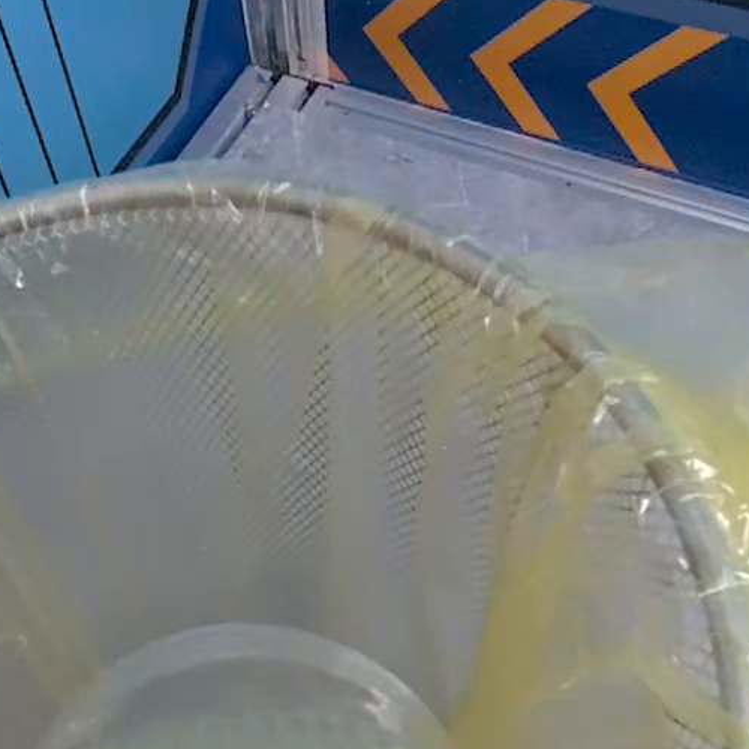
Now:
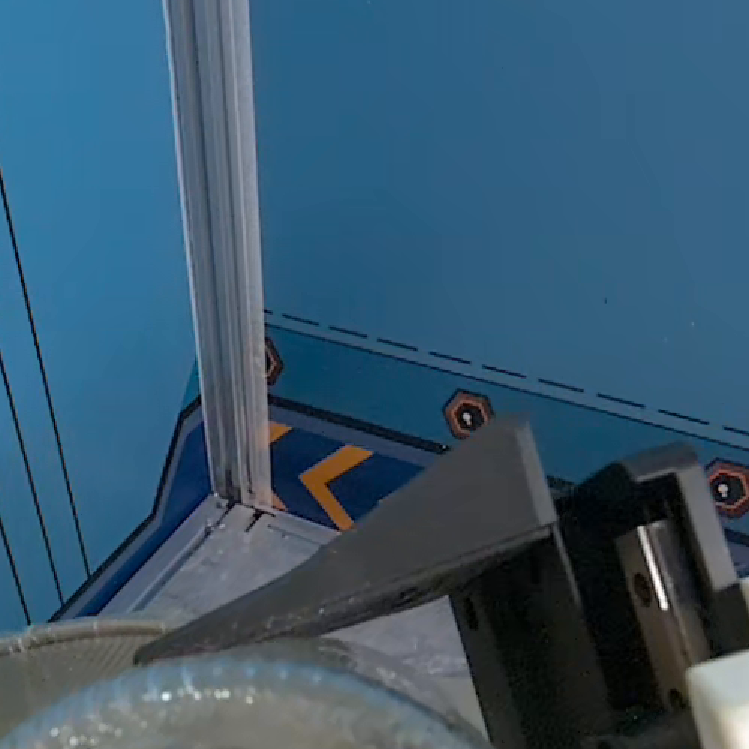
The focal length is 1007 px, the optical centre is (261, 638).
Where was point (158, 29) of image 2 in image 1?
out of view
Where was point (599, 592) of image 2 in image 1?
moved
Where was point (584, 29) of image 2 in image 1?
out of view
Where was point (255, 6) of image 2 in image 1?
out of view
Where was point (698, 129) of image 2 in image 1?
out of view
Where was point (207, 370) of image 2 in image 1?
out of view
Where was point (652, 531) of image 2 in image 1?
moved
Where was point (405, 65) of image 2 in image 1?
out of view
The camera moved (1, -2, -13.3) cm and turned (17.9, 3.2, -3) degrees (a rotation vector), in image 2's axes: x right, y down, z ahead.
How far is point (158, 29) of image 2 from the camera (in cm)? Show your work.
Match in image 1: out of view, so can't triangulate
Depth ≈ 68.8 cm
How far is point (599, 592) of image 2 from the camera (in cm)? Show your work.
Match in image 1: it moved, so can't triangulate
Depth ≈ 18.3 cm
